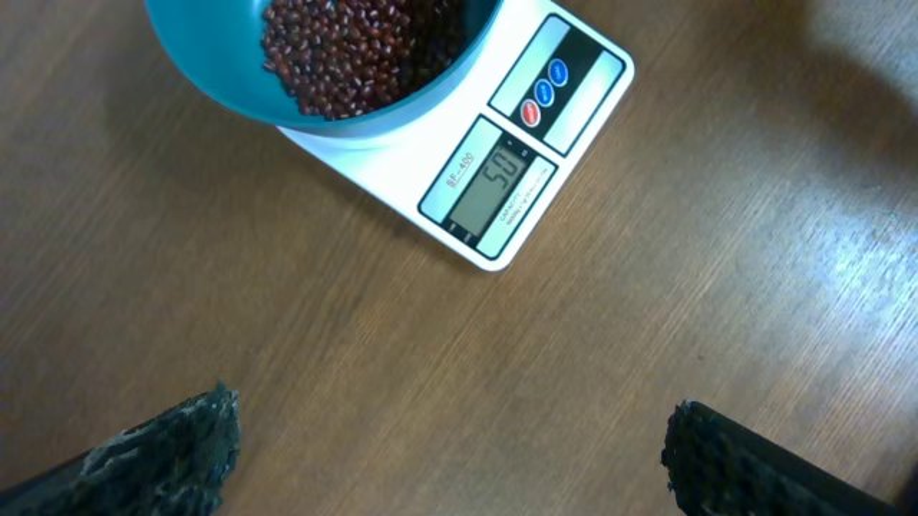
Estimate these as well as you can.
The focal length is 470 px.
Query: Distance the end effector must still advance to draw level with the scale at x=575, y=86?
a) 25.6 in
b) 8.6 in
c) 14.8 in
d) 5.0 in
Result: b
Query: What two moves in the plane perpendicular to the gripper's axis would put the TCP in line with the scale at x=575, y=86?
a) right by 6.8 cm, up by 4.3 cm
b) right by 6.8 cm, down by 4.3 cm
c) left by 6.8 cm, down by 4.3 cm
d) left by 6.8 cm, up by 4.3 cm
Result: a
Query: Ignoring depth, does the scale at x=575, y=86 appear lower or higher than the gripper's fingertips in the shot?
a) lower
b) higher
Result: b
